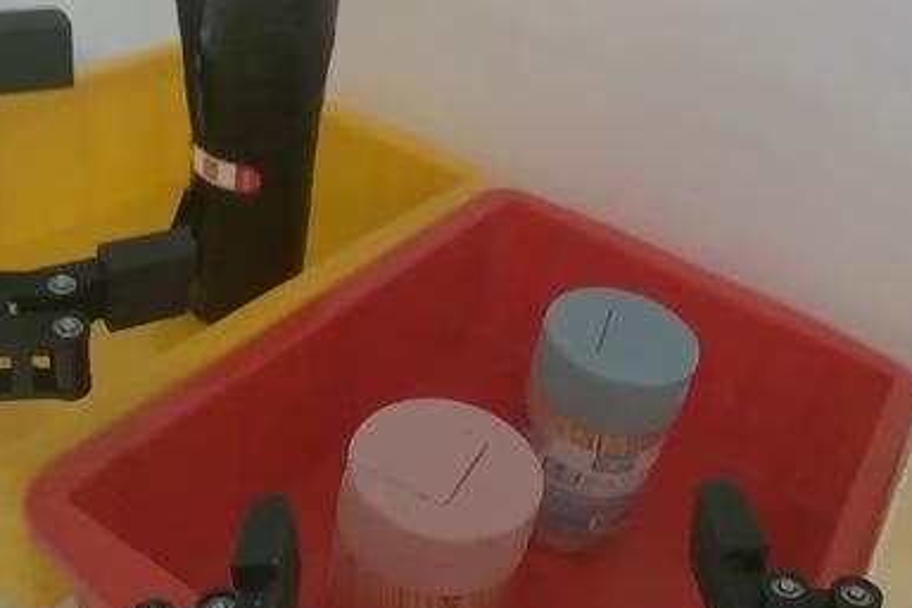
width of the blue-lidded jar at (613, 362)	4.5 centimetres
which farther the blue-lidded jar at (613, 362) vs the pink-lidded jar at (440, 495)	the blue-lidded jar
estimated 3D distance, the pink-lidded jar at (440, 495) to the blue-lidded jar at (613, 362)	8.0 centimetres
